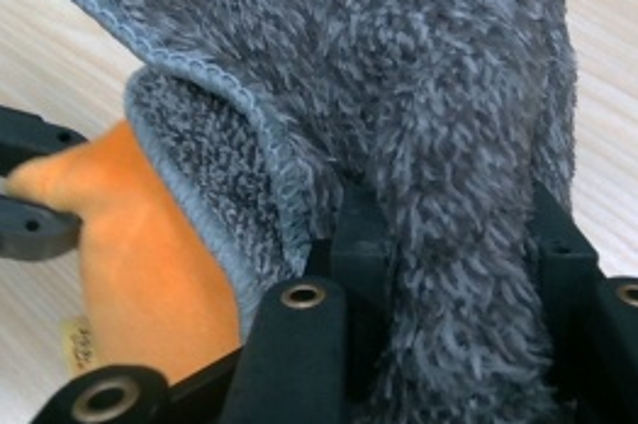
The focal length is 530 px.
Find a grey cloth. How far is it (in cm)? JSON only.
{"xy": [390, 45], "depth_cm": 9.4}
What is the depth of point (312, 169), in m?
0.097
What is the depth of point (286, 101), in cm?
10.3
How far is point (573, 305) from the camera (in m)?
0.077
